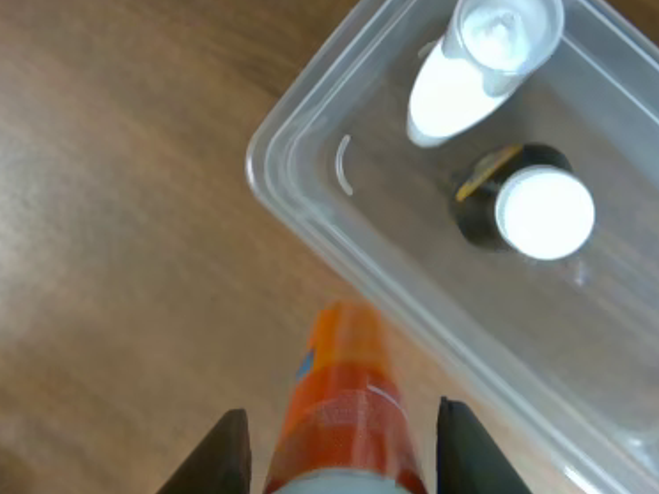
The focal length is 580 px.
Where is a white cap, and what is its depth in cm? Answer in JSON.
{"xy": [542, 208], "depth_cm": 19.1}
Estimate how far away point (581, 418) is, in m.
0.32
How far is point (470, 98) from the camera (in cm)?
20.5
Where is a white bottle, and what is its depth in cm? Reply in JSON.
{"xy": [498, 43], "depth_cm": 16.1}
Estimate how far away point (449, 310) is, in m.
0.32
